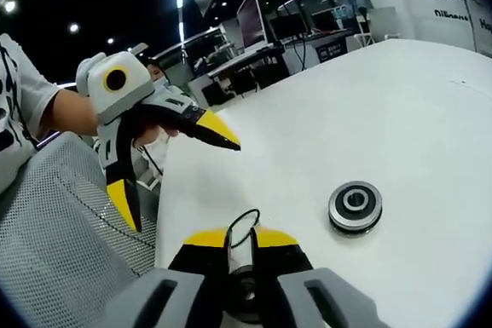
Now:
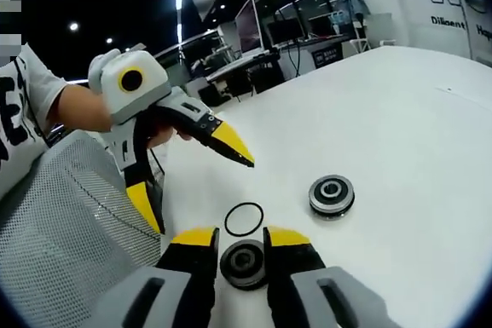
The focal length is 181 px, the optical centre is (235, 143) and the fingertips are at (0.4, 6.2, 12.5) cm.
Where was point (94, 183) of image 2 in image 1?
[82, 188]
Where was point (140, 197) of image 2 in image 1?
[119, 195]
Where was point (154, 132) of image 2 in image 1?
[141, 131]
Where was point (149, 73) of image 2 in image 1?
[132, 72]
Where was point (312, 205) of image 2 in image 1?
[332, 220]
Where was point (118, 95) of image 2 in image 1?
[103, 95]
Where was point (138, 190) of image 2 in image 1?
[117, 188]
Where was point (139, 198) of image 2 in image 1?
[118, 197]
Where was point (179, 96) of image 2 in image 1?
[164, 93]
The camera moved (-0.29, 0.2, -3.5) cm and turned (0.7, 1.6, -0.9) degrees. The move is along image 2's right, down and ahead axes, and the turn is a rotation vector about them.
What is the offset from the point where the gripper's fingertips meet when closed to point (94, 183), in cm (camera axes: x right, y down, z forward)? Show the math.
In image 1: (82, 188)
Lens distortion: too large to triangulate
Depth by eye ≈ 18.8 cm
Right of the camera ≈ -19.3 cm
Down from the camera ≈ 5.6 cm
Offset = (right, down, depth) − fingertips = (-19.3, 5.6, 18.8) − (0.4, 6.2, 12.5) = (-19.7, -0.6, 6.3) cm
Would the fingertips close on that exact spot? no
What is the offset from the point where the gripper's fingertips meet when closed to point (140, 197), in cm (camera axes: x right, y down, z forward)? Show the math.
In image 1: (119, 195)
Lens distortion: too large to triangulate
Depth by eye ≈ 14.2 cm
Right of the camera ≈ -8.5 cm
Down from the camera ≈ 4.9 cm
Offset = (right, down, depth) − fingertips = (-8.5, 4.9, 14.2) − (0.4, 6.2, 12.5) = (-8.9, -1.3, 1.7) cm
Would the fingertips close on that exact spot? no
